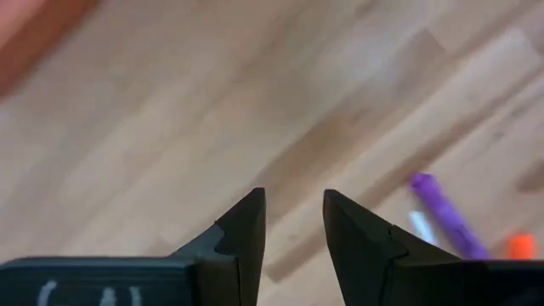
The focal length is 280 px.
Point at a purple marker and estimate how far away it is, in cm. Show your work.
Location: (426, 187)
Edge pixels: (440, 224), (457, 212)
Apparent size = √((457 - 440)² + (224 - 212)²) = 21 px
Real size ≈ 1.6 cm
Depth = focal length · real size / apparent size = 280 · 1.6 / 21 = 21.3 cm
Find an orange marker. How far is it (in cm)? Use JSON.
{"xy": [522, 245], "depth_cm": 22.5}
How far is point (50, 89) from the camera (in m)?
0.23
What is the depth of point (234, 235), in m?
0.07
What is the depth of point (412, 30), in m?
0.21
